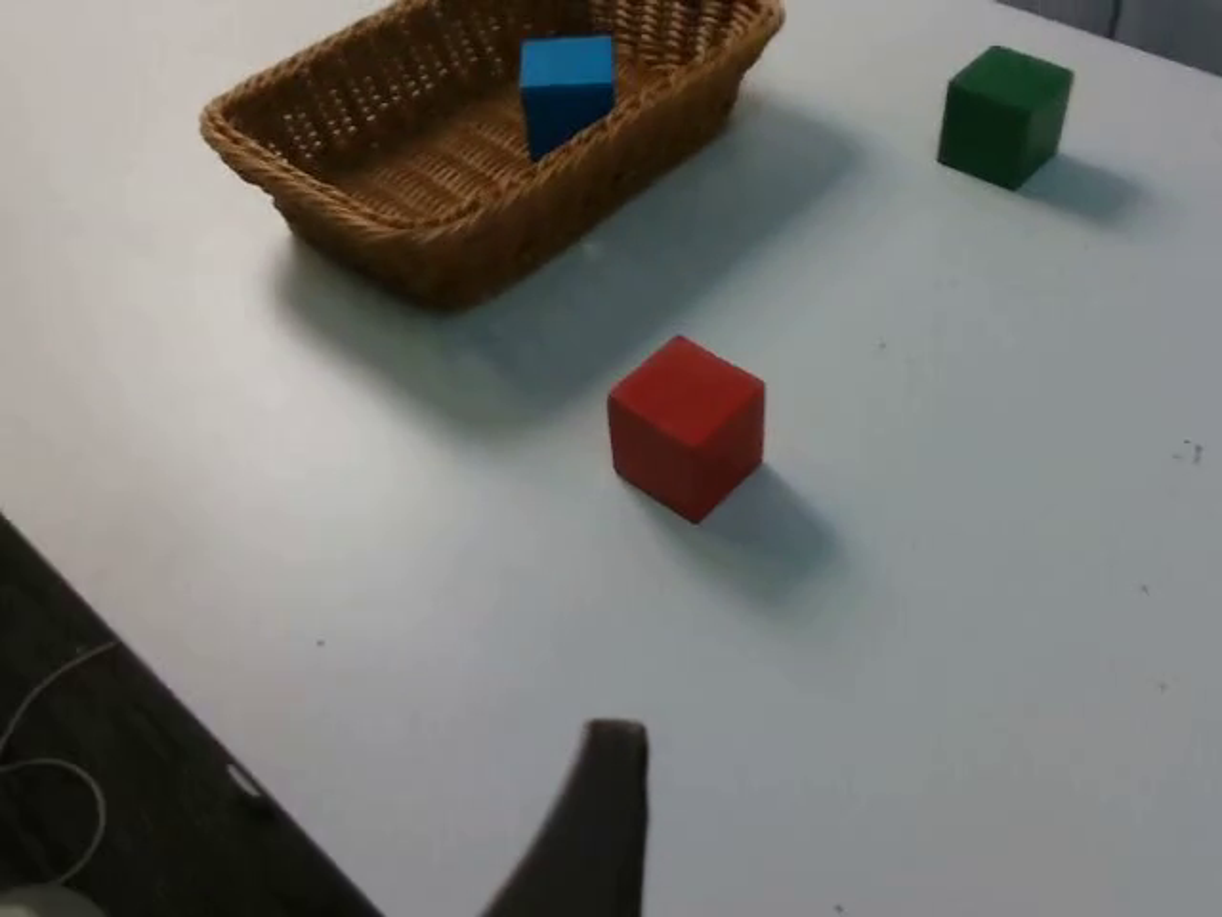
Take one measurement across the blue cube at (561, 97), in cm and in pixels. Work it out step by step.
Actual size ≈ 5.1 cm
Edges: (522, 100), (616, 95)
Apparent size = sqrt((616 - 522)^2 + (100 - 95)^2) = 94 px
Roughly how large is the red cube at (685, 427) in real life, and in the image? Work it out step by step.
Actual size ≈ 6.6 cm
Edges: (646, 490), (727, 363)
Apparent size = sqrt((727 - 646)^2 + (490 - 363)^2) = 151 px
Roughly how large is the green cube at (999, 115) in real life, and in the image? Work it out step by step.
Actual size ≈ 7.0 cm
Edges: (947, 98), (1061, 136)
Apparent size = sqrt((1061 - 947)^2 + (136 - 98)^2) = 120 px
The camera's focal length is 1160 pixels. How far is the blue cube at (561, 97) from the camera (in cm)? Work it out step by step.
Depth = focal length * actual size / apparent size = 1160 * 5.1 / 94 = 62.9 cm
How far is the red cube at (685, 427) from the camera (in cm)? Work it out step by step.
Depth = focal length * actual size / apparent size = 1160 * 6.6 / 151 = 50.7 cm
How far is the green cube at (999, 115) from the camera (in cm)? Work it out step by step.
Depth = focal length * actual size / apparent size = 1160 * 7.0 / 120 = 67.7 cm
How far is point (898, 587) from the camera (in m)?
0.482
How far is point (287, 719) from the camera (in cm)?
46.0
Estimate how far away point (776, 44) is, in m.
0.772
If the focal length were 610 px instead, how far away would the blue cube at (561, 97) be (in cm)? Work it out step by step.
Depth = focal length * actual size / apparent size = 610 * 5.1 / 94 = 33.1 cm
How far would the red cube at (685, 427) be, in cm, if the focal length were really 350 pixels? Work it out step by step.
Depth = focal length * actual size / apparent size = 350 * 6.6 / 151 = 15.3 cm
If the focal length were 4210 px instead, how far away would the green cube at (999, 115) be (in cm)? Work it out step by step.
Depth = focal length * actual size / apparent size = 4210 * 7.0 / 120 = 245.6 cm
